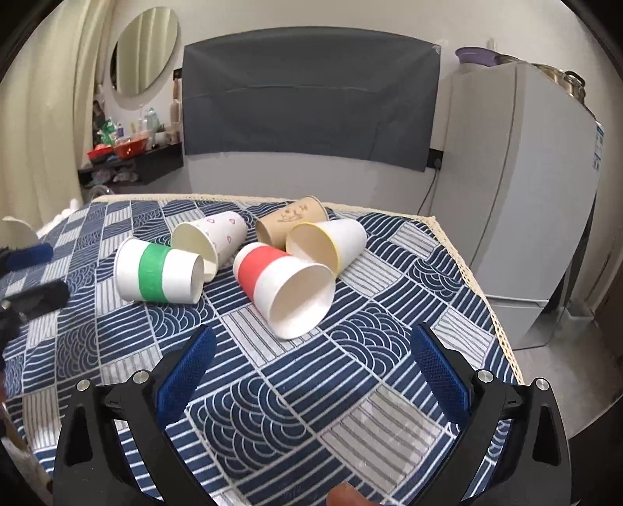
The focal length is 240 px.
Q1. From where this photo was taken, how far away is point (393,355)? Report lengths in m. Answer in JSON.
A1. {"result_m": 0.201}

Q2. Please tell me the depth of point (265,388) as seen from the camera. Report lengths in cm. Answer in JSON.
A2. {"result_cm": 17.1}

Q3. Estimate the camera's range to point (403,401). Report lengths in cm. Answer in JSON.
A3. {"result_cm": 16.2}

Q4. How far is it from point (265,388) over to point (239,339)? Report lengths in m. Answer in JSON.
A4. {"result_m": 0.056}

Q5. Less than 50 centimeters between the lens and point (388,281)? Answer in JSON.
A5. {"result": true}

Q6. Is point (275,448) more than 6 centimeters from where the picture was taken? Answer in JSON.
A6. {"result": true}

